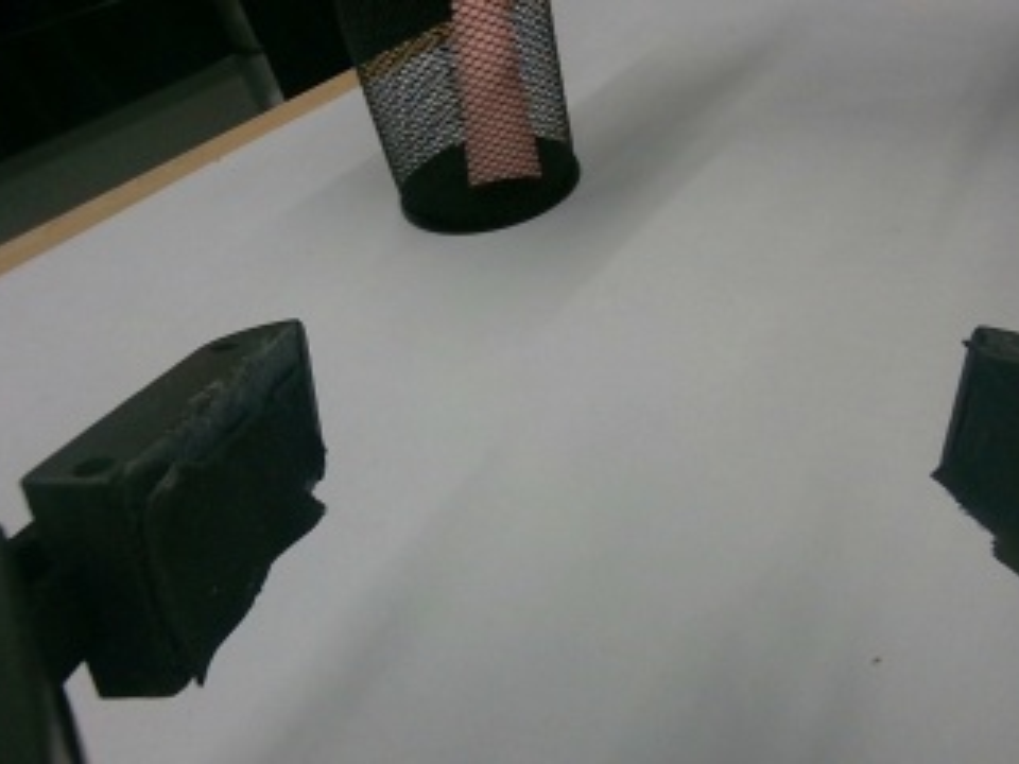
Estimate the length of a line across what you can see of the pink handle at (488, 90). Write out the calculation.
Real span ≈ 2.3 cm
Endpoints: (460, 94), (520, 86)
Span in pixels = √((520 − 460)² + (94 − 86)²) = 61 px
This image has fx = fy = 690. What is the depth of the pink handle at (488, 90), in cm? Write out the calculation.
Distance from the camera = focal length × real span / span in pixels = 690 × 2.3 / 61 = 26.0 cm
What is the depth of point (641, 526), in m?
0.171
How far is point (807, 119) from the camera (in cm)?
32.7
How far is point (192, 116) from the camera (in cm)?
161.2
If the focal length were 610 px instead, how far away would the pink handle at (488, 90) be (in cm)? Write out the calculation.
Distance from the camera = focal length × real span / span in pixels = 610 × 2.3 / 61 = 23.0 cm
